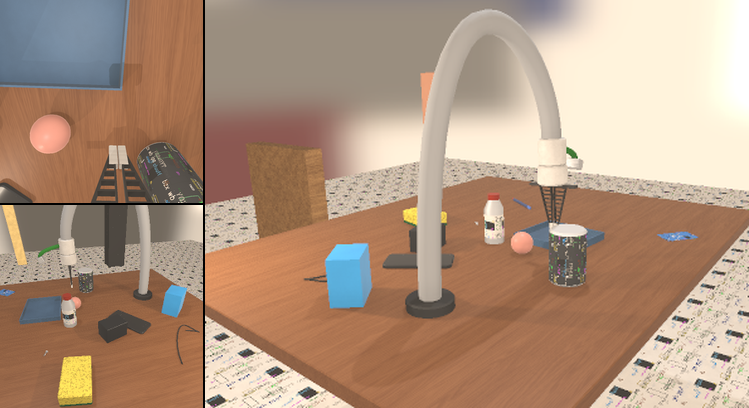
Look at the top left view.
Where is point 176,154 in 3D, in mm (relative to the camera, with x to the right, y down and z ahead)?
(110, 78, 199)

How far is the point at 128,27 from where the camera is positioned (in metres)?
0.168

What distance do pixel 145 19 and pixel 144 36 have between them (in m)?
0.019

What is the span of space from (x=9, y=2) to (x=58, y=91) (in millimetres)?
113

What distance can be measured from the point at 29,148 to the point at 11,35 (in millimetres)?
170

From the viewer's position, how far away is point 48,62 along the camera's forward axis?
0.180 m

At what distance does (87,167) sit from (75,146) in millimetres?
47

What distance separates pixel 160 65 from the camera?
184mm

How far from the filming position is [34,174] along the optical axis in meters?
0.250

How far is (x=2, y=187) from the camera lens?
24.8 centimetres

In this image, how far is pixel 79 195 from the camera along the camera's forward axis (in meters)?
0.269

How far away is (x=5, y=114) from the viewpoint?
0.682 feet

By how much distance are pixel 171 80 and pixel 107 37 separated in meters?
0.106

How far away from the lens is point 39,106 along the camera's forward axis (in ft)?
0.670

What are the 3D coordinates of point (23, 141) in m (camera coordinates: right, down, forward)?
(-0.126, 0.065, 0.225)

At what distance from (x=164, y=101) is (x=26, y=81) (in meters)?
0.198

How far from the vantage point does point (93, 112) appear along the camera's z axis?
0.683 ft

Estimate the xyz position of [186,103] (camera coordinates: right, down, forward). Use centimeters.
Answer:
(12.8, 0.3, 20.4)
